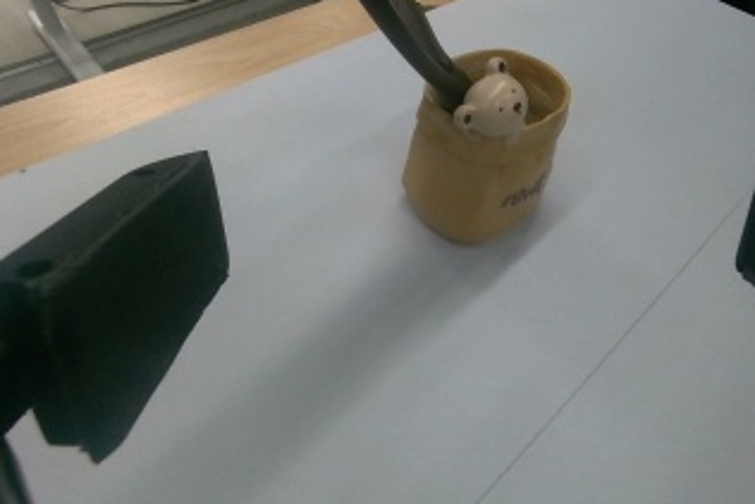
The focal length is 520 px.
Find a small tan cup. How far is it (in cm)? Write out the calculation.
Position in the image: (476, 177)
Endpoints: (415, 124), (550, 167)
Size in pixels = √((550 - 415)² + (167 - 124)²) = 142 px
Real size ≈ 7.4 cm
Distance = focal length · real size / size in pixels = 520 · 7.4 / 142 = 27.1 cm
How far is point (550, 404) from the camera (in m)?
0.236
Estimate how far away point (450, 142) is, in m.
0.246
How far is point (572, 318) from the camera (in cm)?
26.7
